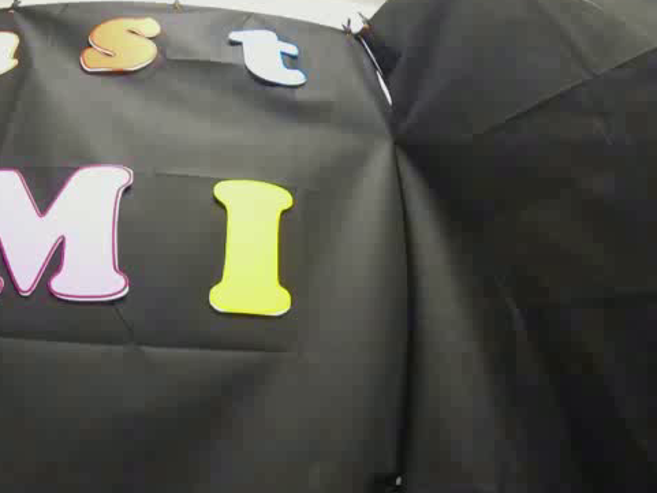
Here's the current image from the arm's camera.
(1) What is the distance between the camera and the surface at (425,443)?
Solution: approx. 752 millimetres
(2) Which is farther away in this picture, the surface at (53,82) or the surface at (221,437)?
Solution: the surface at (53,82)
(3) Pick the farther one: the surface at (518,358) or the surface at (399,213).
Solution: the surface at (399,213)
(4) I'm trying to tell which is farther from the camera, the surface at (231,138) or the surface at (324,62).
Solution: the surface at (324,62)
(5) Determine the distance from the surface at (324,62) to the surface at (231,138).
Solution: approx. 508 millimetres
